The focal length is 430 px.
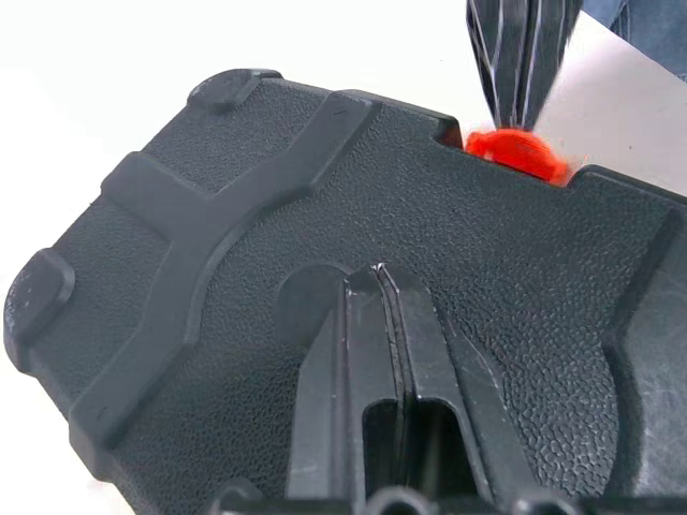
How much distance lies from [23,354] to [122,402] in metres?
0.05

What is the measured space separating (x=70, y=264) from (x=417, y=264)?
112 mm

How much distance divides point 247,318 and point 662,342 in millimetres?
87

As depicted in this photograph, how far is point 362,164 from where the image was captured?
4.54 inches

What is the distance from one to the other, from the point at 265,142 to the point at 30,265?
0.09 metres

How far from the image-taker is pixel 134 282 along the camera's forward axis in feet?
0.41

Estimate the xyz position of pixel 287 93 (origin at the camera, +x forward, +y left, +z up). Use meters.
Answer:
(0.138, 0.018, 0.054)

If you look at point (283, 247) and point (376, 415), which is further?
point (283, 247)

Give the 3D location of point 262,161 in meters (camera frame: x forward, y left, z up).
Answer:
(0.126, 0.024, 0.029)

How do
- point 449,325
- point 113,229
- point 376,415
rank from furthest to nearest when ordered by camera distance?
point 113,229
point 449,325
point 376,415

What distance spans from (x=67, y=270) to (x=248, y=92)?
0.08 metres

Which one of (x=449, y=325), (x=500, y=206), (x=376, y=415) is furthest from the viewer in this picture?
(x=500, y=206)

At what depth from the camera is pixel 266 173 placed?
0.401ft

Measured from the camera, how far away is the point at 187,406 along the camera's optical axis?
3.77 inches

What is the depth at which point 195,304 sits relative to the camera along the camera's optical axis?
0.11 metres

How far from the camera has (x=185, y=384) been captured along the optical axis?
0.10 metres

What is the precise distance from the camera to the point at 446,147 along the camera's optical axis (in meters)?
0.11

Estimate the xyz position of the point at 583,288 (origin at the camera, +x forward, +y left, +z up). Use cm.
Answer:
(8.8, -5.0, -0.6)

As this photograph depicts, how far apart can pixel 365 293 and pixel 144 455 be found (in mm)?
64

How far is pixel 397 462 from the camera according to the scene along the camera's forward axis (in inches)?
2.46

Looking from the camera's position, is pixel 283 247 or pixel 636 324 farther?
pixel 283 247

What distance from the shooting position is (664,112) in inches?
6.35
